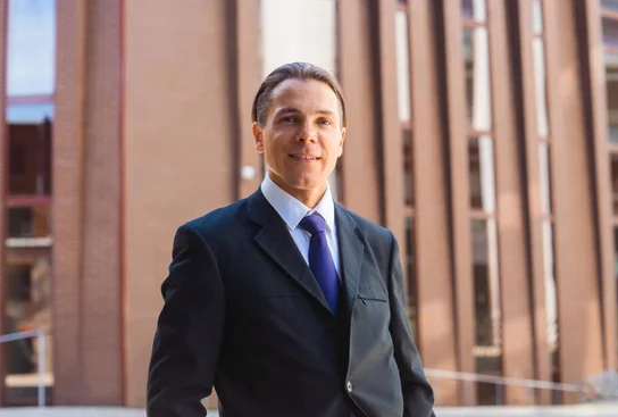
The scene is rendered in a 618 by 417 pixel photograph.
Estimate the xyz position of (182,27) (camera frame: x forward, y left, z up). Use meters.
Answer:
(7.67, 1.26, 1.79)

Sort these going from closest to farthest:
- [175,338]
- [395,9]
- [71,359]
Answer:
[175,338] → [71,359] → [395,9]

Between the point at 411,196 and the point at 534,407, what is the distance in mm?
2642

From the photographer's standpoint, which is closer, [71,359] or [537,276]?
[71,359]

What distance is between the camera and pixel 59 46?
7.39 meters

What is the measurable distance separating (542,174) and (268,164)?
329 inches

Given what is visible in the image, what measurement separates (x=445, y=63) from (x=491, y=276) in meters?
2.54

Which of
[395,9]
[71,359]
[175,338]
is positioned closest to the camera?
[175,338]

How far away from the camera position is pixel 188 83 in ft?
25.1

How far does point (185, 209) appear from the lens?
24.6ft

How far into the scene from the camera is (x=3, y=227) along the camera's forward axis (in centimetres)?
723

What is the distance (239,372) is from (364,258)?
38cm

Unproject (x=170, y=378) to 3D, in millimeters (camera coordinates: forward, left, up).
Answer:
(1449, 259, -320)

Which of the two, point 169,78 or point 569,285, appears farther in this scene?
point 569,285

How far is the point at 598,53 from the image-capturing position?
9.83 metres

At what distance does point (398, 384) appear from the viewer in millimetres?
1590

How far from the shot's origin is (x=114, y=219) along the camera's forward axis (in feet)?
24.0

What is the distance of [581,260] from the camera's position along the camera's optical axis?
958cm

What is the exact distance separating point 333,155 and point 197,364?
1.66 feet

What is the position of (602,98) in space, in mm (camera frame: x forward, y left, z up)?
(9848, -3779, 1418)

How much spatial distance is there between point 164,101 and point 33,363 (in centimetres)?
271

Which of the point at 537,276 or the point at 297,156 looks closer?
the point at 297,156

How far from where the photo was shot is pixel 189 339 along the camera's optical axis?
144cm
